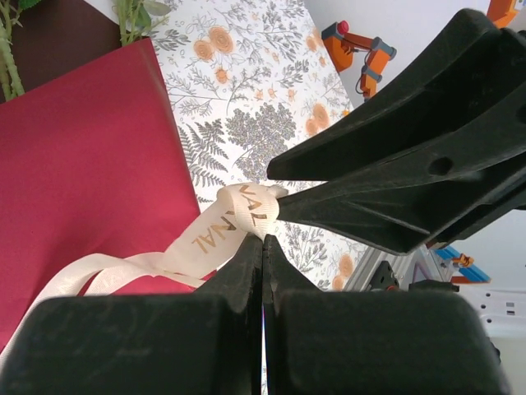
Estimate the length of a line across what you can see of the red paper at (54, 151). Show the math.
Real size: about 13.5 cm
Opposite edges: (27, 93), (102, 253)
Size in pixels = sqrt((102 - 27)^2 + (253 - 93)^2) = 177 px
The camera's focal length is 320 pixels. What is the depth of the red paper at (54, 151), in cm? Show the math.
Depth = focal length * real size / size in pixels = 320 * 13.5 / 177 = 24.4 cm
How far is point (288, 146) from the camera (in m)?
0.50
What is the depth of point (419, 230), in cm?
16.0
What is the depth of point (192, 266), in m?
0.19
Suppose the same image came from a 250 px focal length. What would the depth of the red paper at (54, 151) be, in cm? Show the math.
Depth = focal length * real size / size in pixels = 250 * 13.5 / 177 = 19.1 cm
